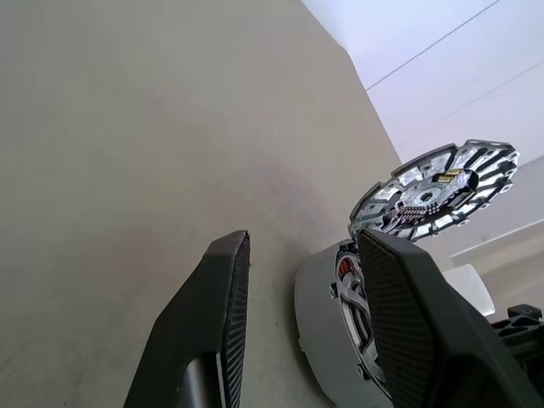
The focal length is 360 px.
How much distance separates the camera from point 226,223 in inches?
6.25

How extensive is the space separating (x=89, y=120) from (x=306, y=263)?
0.371 ft

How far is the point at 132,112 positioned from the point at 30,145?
0.05 metres

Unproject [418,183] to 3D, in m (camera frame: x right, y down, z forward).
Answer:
(0.069, -0.010, 0.172)

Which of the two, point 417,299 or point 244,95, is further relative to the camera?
point 244,95

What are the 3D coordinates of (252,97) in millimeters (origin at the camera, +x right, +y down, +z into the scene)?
(-13, -73, 247)

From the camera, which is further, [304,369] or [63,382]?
[304,369]

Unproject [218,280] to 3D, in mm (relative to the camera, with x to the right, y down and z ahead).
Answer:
(-12, 17, 81)

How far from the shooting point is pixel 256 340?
0.14 metres

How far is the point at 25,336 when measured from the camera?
3.24 inches

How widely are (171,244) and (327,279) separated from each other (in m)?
0.07

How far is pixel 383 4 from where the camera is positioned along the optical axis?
25.52 inches

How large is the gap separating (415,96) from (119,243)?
2.680ft

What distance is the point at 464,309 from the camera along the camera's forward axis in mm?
65

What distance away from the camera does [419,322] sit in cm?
6.6

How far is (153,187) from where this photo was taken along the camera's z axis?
0.14 meters

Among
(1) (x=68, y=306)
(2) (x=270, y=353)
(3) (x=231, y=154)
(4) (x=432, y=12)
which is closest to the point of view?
(1) (x=68, y=306)

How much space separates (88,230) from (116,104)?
5.8 cm

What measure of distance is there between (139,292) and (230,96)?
0.14 meters

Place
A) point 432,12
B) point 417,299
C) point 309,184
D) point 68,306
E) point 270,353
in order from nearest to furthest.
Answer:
point 417,299
point 68,306
point 270,353
point 309,184
point 432,12

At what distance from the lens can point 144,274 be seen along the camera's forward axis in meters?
0.11

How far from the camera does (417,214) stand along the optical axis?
19.8 cm
